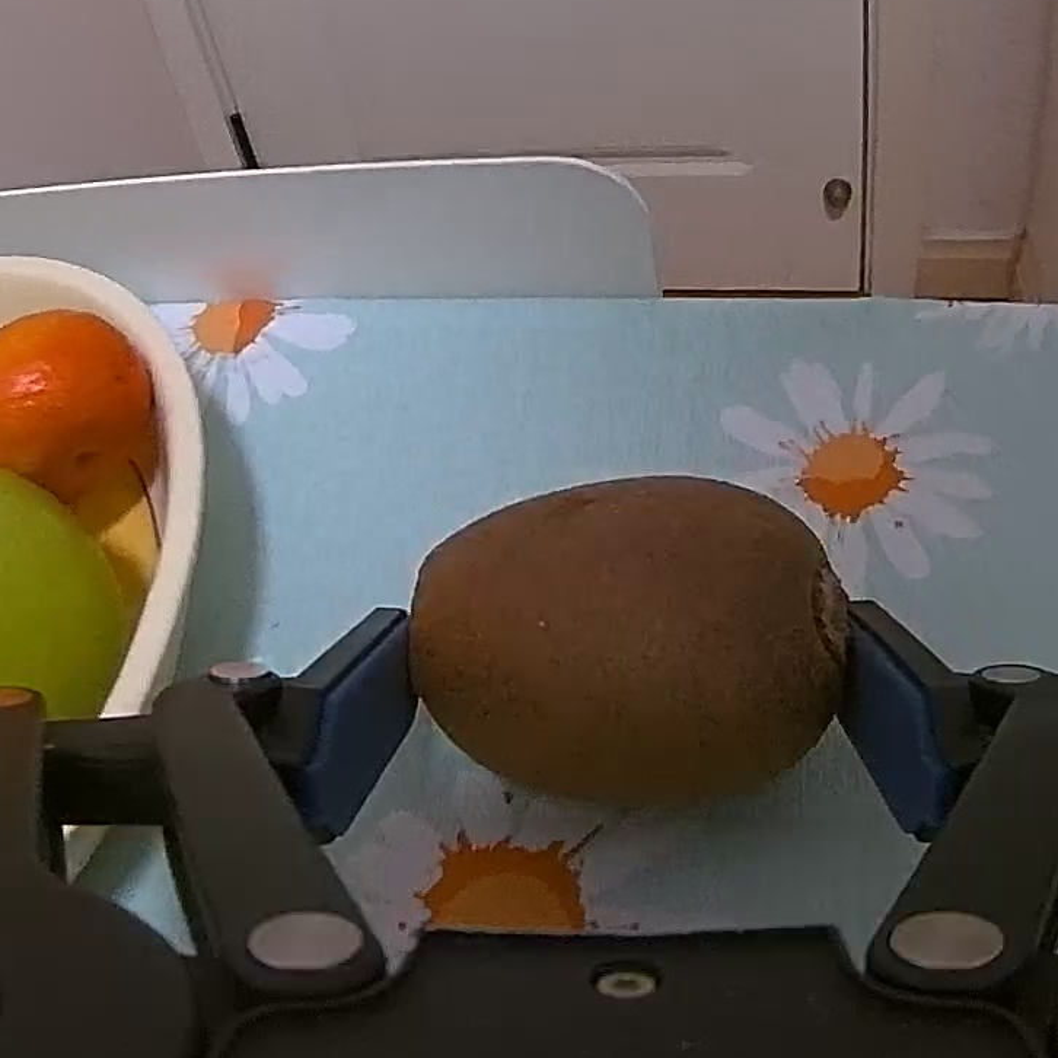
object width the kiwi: 56 mm
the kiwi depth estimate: 127 mm
